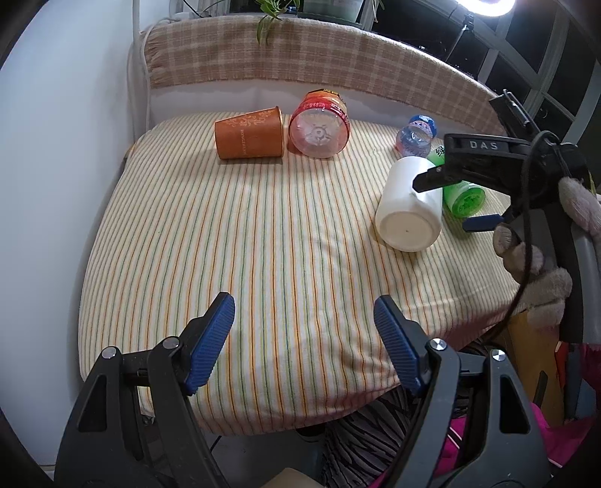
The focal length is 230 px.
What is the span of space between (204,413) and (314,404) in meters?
0.090

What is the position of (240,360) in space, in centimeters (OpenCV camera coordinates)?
(-4.8, 9.6, 15.9)

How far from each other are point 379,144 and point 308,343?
35.5 cm

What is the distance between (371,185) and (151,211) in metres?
0.284

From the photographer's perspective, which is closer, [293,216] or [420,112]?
[293,216]

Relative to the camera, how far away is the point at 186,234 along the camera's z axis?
0.217 meters

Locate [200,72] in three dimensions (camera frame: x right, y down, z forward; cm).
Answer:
(-18.7, -30.7, 31.6)

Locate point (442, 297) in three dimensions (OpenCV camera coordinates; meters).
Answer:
(0.155, 0.066, 0.215)

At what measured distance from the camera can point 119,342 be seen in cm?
14.2

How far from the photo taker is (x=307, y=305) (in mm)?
196

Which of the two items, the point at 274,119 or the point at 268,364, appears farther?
the point at 274,119

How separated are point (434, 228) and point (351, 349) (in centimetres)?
13.7

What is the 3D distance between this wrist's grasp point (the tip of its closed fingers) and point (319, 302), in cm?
7.4

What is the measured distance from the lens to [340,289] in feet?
0.688

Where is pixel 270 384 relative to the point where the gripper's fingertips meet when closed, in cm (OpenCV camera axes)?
(-2.4, 7.9, 2.2)

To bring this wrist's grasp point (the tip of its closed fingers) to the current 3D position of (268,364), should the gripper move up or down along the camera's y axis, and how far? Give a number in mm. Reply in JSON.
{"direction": "down", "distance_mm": 64}

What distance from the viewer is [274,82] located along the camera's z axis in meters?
0.366

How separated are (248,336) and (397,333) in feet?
0.414

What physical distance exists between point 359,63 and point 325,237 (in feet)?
1.174

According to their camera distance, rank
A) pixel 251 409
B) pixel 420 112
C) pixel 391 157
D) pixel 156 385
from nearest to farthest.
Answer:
pixel 156 385, pixel 251 409, pixel 391 157, pixel 420 112

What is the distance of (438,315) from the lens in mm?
203

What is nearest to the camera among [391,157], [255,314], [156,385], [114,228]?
[156,385]

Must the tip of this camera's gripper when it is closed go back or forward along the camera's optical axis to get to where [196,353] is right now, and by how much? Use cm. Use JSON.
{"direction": "back", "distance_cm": 6.6}

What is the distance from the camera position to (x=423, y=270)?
233mm

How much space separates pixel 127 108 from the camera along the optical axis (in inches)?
11.01

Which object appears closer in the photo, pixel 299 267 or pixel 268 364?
pixel 268 364

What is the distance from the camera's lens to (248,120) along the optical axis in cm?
25.4
